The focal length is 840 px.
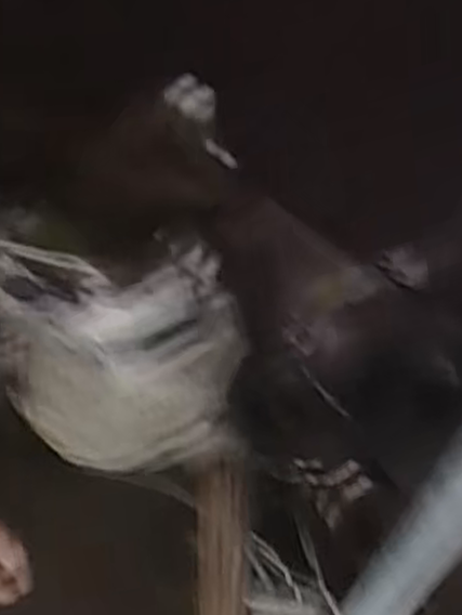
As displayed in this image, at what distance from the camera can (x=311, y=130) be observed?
1.857 metres

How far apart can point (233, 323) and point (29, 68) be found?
2.013ft

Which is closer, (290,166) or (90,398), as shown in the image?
(90,398)

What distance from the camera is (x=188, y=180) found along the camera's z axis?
4.453ft

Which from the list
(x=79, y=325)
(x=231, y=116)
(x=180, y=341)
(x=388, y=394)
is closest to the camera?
(x=79, y=325)

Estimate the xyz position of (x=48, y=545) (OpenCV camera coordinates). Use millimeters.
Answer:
(-294, 379, 1374)

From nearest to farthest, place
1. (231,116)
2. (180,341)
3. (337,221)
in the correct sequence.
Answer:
(180,341)
(231,116)
(337,221)

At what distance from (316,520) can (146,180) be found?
61.0 centimetres

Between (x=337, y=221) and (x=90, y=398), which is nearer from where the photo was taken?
(x=90, y=398)

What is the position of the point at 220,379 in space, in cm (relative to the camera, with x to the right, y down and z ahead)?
(-1.8, 11.4, 136.1)

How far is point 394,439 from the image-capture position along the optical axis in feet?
4.434

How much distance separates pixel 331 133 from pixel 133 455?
88.4cm

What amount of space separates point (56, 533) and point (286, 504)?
14.71 inches

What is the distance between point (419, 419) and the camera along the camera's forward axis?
133.6 cm

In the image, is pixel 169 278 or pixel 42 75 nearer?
pixel 169 278

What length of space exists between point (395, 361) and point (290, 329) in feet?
0.707

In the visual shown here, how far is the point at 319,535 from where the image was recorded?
4.460 feet

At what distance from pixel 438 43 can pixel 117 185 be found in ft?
2.600

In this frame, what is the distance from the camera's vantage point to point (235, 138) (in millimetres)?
1846

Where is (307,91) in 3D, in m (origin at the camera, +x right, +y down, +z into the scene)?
(0.166, -0.467, 1.783)

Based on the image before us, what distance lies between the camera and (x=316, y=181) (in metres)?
1.959

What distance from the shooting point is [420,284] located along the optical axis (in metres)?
1.519

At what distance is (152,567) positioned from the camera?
4.469 ft
